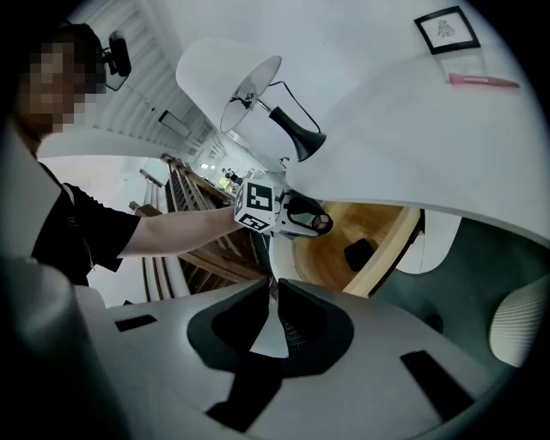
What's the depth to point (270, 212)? Approximately 24.0cm.
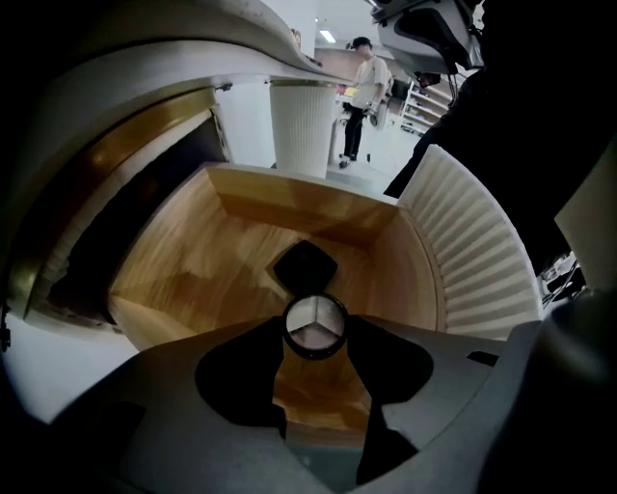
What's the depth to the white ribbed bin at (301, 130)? Approximately 49.1cm.
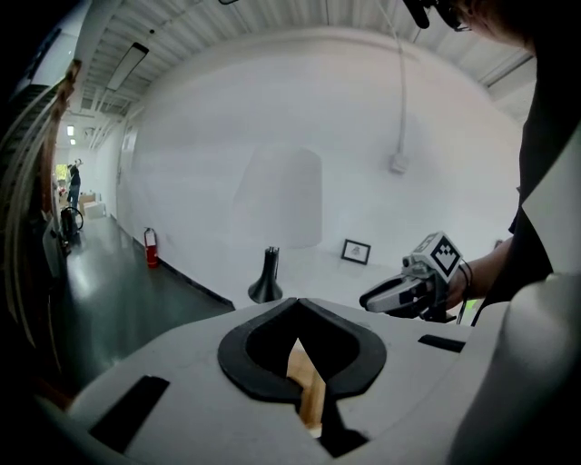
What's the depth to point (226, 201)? Approximately 88.2cm.
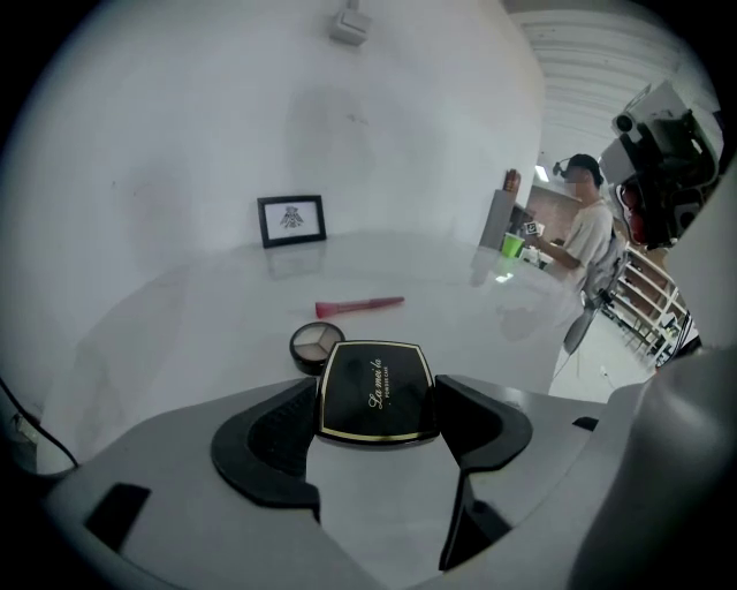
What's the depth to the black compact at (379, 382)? Approximately 9.8cm.
